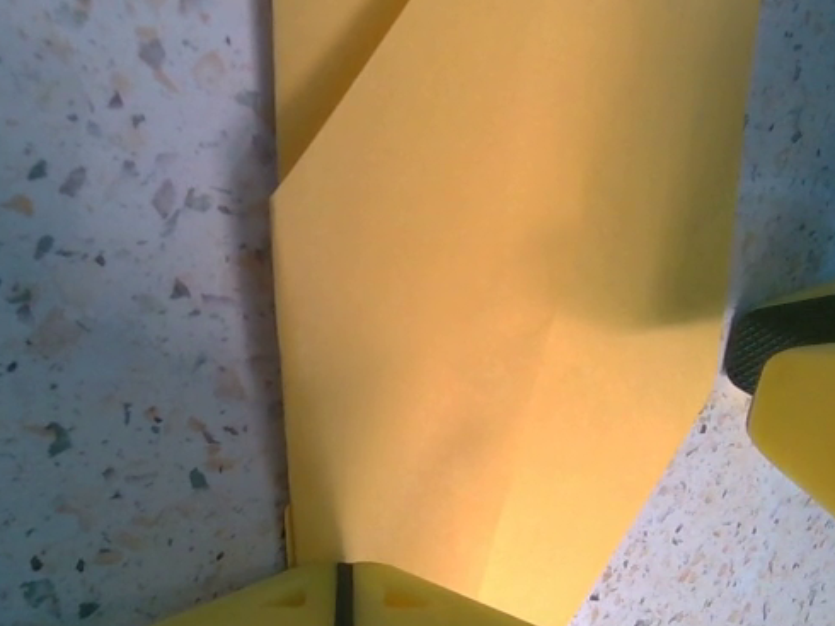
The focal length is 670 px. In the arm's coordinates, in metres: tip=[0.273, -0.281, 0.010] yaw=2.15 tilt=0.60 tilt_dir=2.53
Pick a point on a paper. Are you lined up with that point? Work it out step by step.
Paper: at (503, 205)
Going straight down, the gripper lands at: (337, 587)
Offset right in the image: about 0.024 m
Offset up in the image: about 0.053 m
Image right, in the arm's axes = (cos(yaw), sin(yaw)) = (cos(2.15), sin(2.15)) = (-0.547, 0.837)
Image up, in the arm's axes = (-sin(yaw), cos(yaw)) = (-0.837, -0.547)
Move = offset right * image right + offset up * image up = 0.024 * (-0.547, 0.837) + 0.053 * (-0.837, -0.547) = (-0.057, -0.009) m
New position = tip + move = (0.273, -0.281) + (-0.057, -0.009) = (0.216, -0.290) m
Distance to move = sqrt((-0.057)^2 + (-0.009)^2) = 0.058 m
Lined up (within 0.02 m)? 0.058 >= 0.02, so no
